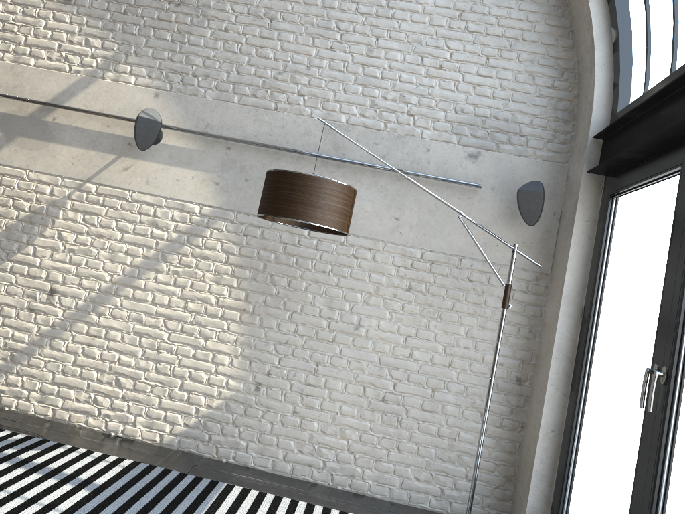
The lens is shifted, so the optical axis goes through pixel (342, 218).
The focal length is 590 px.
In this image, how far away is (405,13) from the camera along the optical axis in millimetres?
4396

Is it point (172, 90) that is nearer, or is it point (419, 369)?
point (419, 369)

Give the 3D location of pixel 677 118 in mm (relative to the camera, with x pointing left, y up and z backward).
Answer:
(-1602, 476, -2826)

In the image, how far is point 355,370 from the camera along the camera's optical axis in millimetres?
4135

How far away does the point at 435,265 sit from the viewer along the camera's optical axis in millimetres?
4170

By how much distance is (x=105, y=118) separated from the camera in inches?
175

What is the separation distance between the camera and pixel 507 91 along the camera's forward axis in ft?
14.0

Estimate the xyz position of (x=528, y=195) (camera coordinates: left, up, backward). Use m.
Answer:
(-1.23, 0.15, -3.89)

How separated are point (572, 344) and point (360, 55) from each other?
2.48 meters

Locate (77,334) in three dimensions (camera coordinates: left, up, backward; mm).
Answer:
(1918, -837, -4282)

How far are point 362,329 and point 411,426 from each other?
28.9 inches

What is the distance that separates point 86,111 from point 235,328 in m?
1.96

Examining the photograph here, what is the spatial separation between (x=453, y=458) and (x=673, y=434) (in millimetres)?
1806

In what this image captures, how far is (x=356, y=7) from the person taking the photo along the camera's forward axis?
443 centimetres

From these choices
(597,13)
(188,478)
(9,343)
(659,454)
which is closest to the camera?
(659,454)

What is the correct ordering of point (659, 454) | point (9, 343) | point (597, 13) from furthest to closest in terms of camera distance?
1. point (9, 343)
2. point (597, 13)
3. point (659, 454)

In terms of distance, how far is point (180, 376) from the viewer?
420 cm

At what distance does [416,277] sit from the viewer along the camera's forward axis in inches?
164

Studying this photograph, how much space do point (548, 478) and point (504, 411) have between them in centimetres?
50

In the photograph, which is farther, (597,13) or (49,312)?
(49,312)

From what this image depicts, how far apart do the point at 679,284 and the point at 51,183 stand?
162 inches

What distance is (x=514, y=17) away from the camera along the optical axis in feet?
14.2

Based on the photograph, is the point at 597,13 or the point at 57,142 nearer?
the point at 597,13
